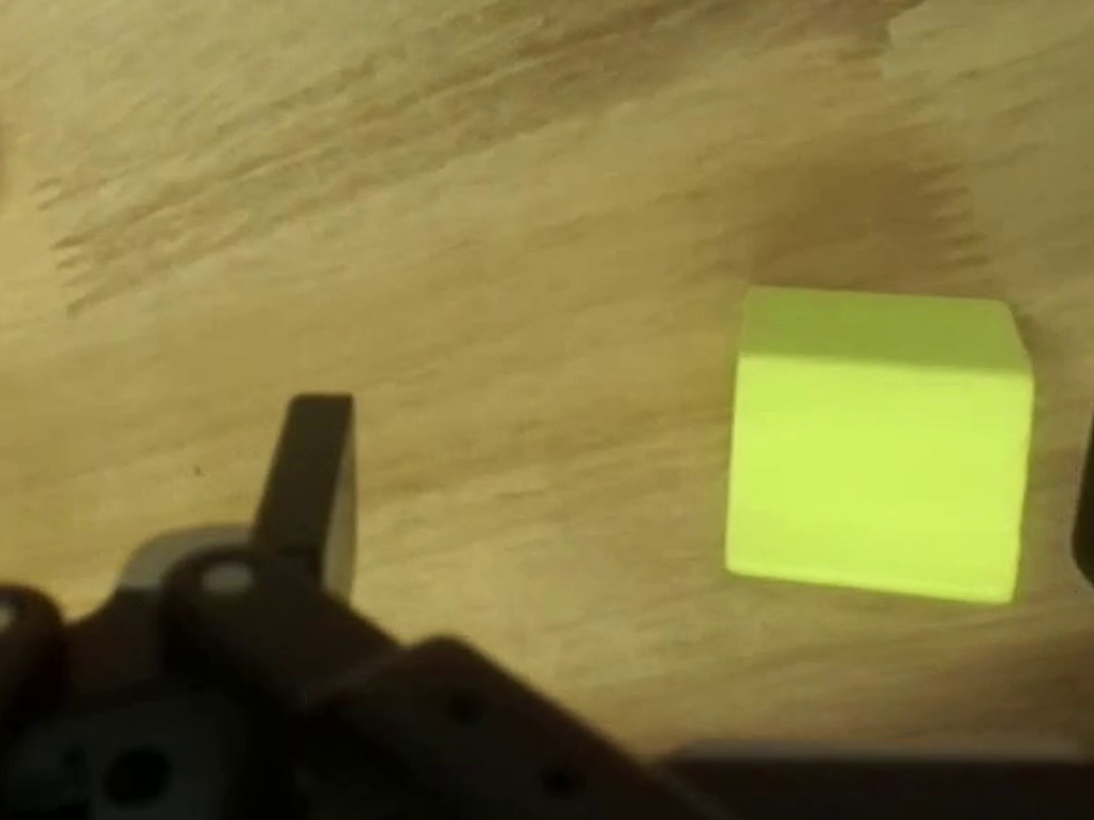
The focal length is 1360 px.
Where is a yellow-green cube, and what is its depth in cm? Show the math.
Location: (880, 445)
Edges: (731, 432), (1030, 455)
Span in the image = √((1030 - 731)² + (455 - 432)²) = 300 px
Real span ≈ 3.4 cm
Distance from the camera = focal length · real span / span in the image = 1360 · 3.4 / 300 = 15.4 cm
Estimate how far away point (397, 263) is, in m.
0.20
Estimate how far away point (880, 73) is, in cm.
18.3
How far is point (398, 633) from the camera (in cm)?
21.0
